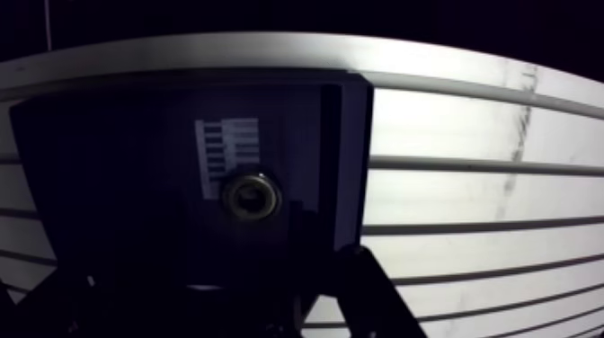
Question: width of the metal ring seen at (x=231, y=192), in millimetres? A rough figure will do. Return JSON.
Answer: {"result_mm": 30}

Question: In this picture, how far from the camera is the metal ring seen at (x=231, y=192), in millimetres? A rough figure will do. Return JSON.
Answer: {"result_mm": 196}

